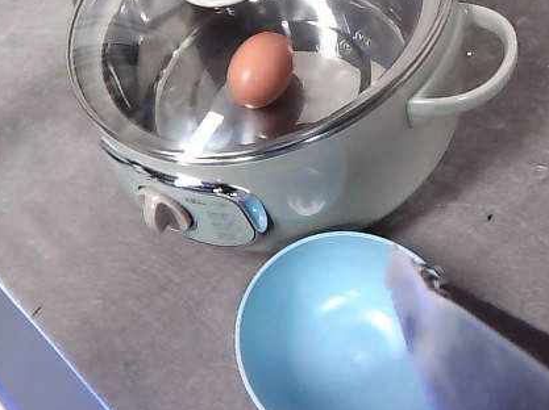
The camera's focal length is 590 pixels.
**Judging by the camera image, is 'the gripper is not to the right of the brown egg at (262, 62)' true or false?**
True.

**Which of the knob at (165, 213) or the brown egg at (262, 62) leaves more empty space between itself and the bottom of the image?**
The brown egg.

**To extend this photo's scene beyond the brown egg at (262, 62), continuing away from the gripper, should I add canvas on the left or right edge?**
Right.

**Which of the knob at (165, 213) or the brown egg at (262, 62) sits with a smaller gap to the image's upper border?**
The brown egg.

